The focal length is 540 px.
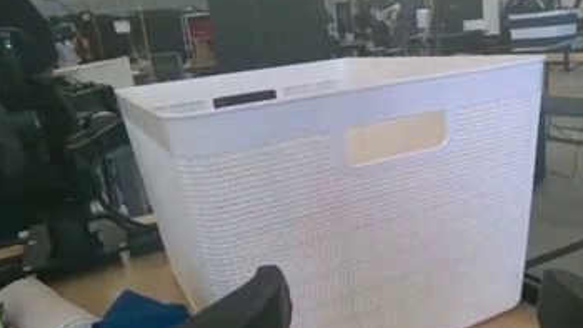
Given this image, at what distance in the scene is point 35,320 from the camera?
0.49 meters

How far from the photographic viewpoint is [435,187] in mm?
374

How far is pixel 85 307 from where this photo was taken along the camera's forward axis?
1.942ft

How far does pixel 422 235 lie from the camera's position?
1.246ft

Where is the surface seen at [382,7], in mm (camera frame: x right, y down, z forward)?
(760, -1285, 4468)

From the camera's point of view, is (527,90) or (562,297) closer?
(562,297)

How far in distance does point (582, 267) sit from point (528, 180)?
2.12 meters

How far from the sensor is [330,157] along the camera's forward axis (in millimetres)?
339

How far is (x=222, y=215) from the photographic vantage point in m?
0.32

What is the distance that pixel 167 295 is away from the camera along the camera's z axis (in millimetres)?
587

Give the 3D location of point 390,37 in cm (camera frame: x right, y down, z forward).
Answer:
(82.8, -104.0, 444.8)

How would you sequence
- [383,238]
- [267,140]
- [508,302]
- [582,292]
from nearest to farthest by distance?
[582,292] → [267,140] → [383,238] → [508,302]

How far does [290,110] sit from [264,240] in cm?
8.1

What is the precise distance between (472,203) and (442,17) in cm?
393.8

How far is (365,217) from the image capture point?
1.177 ft

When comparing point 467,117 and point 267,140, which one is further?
point 467,117

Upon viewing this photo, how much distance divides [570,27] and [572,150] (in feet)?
2.51

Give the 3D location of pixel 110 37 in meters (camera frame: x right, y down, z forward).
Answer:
(-1.379, -0.974, 4.504)

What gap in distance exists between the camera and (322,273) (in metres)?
0.36

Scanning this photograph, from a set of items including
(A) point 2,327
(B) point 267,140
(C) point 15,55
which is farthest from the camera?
(C) point 15,55

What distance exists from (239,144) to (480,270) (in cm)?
22.7

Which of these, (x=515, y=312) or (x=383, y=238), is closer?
(x=383, y=238)

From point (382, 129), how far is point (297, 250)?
0.10 metres
